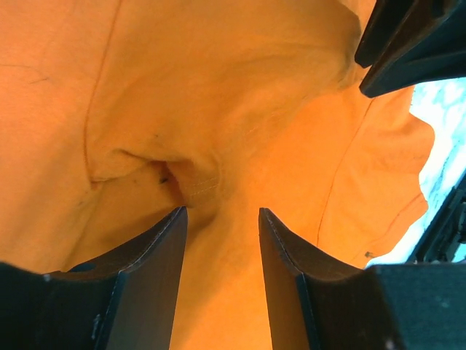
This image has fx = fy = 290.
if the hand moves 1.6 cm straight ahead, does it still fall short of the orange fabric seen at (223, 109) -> yes
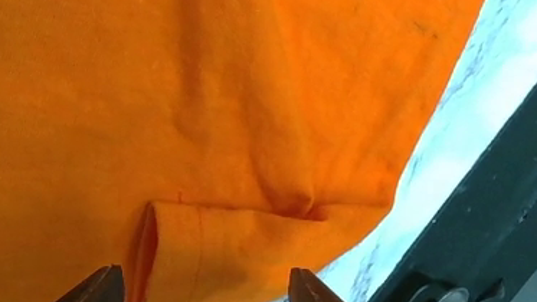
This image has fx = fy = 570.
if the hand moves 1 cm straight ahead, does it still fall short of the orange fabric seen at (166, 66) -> yes
